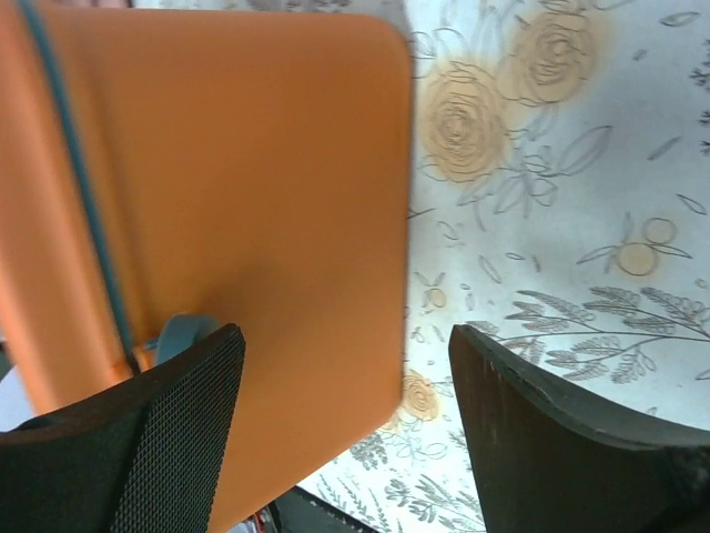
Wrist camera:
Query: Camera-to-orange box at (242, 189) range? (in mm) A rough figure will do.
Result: 155
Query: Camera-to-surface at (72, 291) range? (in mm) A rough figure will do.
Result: 131
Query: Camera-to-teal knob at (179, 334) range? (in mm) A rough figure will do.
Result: 140
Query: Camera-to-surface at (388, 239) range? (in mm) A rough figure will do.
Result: 211
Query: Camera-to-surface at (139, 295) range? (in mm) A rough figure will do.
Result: 141
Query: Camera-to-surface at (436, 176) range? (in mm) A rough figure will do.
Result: 198
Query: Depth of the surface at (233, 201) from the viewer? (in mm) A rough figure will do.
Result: 155
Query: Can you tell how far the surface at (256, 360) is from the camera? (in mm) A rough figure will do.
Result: 179
